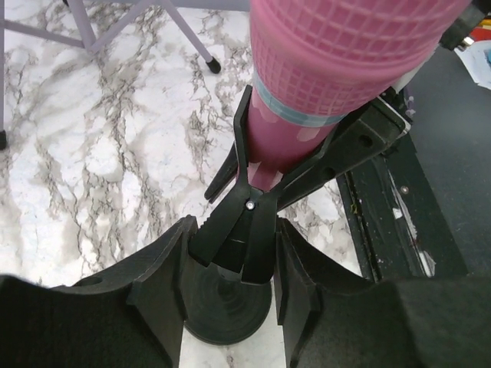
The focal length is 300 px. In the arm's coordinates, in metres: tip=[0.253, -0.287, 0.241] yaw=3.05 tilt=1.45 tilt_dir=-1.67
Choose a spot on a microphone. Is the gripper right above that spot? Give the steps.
Microphone: pixel (327, 55)
Going straight down, the gripper lands at: (234, 225)
Gap right in the picture ≈ 0.022 m
Gap up in the picture ≈ 0.011 m
Picture right, in the arm's axes = (cos(yaw), sin(yaw)) = (cos(3.05), sin(3.05)) = (-0.996, 0.091)
Picture up, in the arm's axes = (-sin(yaw), cos(yaw)) = (-0.091, -0.996)
Move = gap right * picture right + gap up * picture up = 0.022 * (-0.996, 0.091) + 0.011 * (-0.091, -0.996) = (-0.023, -0.009) m
Goal = tip + move = (0.253, -0.287) + (-0.023, -0.009) = (0.230, -0.296) m
Distance to move = sqrt((-0.023)^2 + (-0.009)^2) = 0.025 m
Lined up (within 0.02 m)? 0.025 >= 0.02, so no
